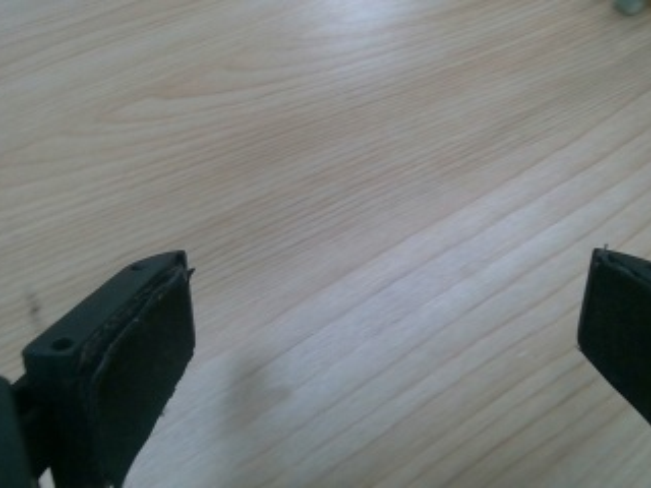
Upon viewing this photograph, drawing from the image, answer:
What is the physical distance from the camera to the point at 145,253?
147 mm

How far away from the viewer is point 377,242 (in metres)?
0.146

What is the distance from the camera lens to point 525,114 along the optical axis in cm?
17.0

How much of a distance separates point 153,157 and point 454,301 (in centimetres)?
11.8

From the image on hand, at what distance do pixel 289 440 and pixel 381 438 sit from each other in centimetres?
2.5

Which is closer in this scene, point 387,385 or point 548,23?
point 387,385

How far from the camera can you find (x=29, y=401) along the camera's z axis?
0.200 ft

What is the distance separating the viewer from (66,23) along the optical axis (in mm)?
197

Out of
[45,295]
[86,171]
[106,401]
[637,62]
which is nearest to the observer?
[106,401]

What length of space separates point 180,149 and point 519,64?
0.142 metres

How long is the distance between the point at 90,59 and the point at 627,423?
0.763ft

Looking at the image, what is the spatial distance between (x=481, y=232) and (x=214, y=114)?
109 mm

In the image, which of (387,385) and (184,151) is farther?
(184,151)

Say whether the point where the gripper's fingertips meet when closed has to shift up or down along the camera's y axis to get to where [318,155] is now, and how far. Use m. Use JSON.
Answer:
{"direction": "up", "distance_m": 0.040}

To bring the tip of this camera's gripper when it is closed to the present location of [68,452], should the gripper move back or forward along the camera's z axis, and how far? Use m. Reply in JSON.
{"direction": "back", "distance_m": 0.051}

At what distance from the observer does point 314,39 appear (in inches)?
7.47

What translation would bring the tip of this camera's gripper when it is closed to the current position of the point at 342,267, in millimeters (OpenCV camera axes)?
(-7, 0, 30)

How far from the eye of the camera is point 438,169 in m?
0.159

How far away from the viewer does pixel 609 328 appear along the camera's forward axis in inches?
3.33

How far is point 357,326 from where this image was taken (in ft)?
0.441

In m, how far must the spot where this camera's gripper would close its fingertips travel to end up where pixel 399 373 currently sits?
0.034

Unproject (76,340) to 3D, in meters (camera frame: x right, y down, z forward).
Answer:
(-0.035, 0.013, 0.062)

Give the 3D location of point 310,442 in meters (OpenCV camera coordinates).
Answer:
(-0.004, 0.054, 0.120)

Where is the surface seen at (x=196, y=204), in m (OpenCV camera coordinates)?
(-0.045, -0.014, 0.154)

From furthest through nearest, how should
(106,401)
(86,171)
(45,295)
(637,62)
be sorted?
(637,62)
(86,171)
(45,295)
(106,401)

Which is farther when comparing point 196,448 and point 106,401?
point 196,448

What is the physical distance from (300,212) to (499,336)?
2.96 inches
